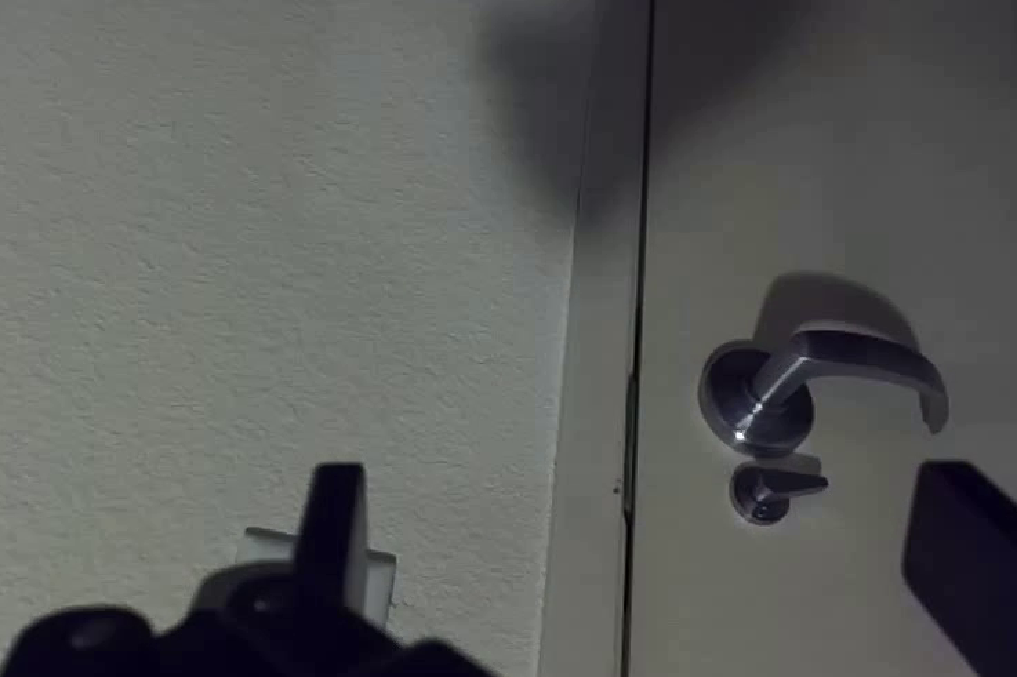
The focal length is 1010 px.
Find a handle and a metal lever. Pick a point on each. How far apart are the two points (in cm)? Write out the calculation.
Handle: pixel (824, 353), depth ≈ 55.8 cm
Metal lever: pixel (756, 401), depth ≈ 58.6 cm
Gap in the image plane ≈ 3.9 cm
Depth gap = 58.6 - 55.8 = 2.8 cm
Distance = sqrt(gap in the image plane^2 + depth gap^2) = sqrt(3.9^2 + 2.8^2) = 4.8 cm
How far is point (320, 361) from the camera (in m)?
0.548
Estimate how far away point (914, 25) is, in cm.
85.7
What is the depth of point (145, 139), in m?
0.595
